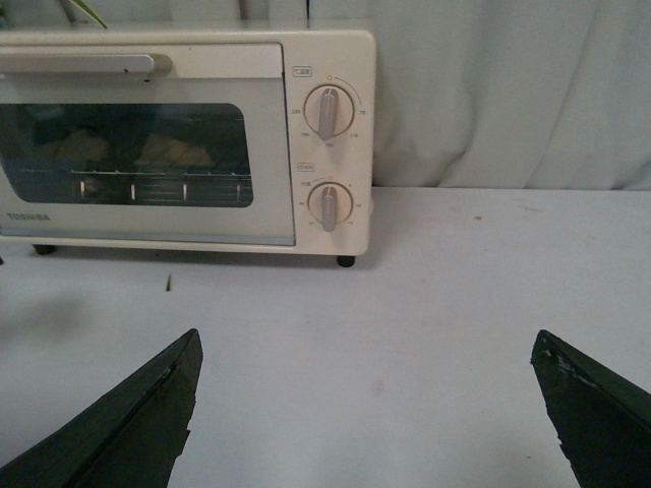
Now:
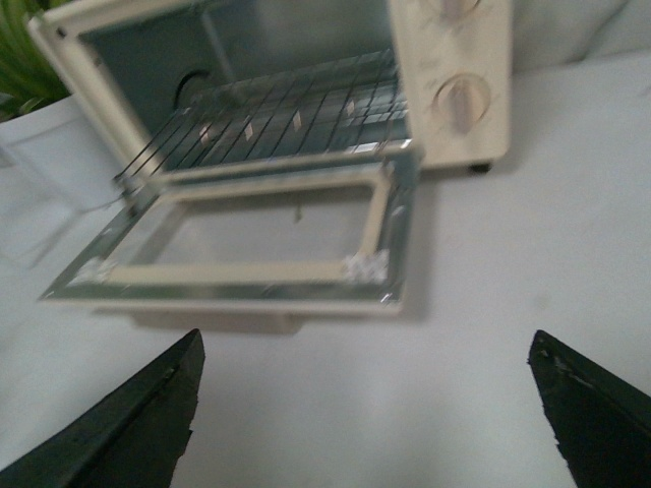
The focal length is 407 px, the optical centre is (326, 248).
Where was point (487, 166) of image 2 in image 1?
[350, 261]
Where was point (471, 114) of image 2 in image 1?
[337, 215]
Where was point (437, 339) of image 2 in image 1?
[281, 419]
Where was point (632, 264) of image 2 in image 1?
[450, 360]
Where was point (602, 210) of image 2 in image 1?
[434, 312]
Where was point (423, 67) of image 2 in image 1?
[300, 169]
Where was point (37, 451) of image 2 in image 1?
on the gripper
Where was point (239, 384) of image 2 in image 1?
hidden
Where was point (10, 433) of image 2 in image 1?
out of view
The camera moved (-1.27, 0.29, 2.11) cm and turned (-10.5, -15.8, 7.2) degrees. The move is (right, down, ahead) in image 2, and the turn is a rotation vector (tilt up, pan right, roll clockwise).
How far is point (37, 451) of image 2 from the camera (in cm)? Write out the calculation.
Match in image 1: it moves with the camera, so can't triangulate
Depth by eye ≈ 6.1 cm
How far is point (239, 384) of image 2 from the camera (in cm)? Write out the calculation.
Match in image 1: hidden, so can't triangulate
Depth by eye ≈ 25.4 cm
